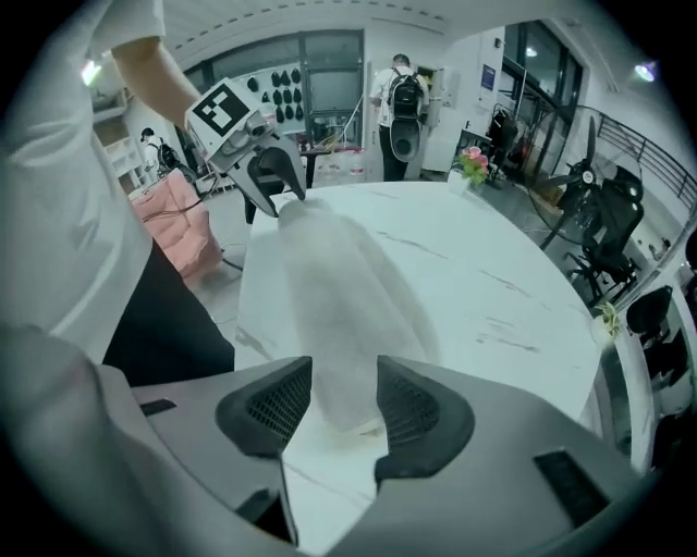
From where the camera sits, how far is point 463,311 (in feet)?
0.636

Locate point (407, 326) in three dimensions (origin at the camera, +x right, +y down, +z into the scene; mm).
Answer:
(71, 59, 179)

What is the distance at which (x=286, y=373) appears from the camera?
82 mm

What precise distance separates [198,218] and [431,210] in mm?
1216

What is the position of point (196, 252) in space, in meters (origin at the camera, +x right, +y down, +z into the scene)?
(-0.913, -0.140, 0.796)

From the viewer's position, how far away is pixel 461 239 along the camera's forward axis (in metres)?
0.296

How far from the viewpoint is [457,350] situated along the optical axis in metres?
0.162

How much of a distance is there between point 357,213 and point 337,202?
0.070 m

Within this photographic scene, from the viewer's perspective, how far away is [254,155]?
18.7 cm

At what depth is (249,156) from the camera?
0.185m

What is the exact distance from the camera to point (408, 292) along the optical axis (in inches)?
8.45

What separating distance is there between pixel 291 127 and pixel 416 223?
3168 mm

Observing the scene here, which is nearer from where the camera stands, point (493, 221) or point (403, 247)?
point (403, 247)

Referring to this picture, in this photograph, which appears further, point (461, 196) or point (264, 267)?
point (461, 196)

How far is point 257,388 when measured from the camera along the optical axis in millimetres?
62

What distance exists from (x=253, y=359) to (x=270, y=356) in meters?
0.021

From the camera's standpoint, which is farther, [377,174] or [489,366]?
[377,174]
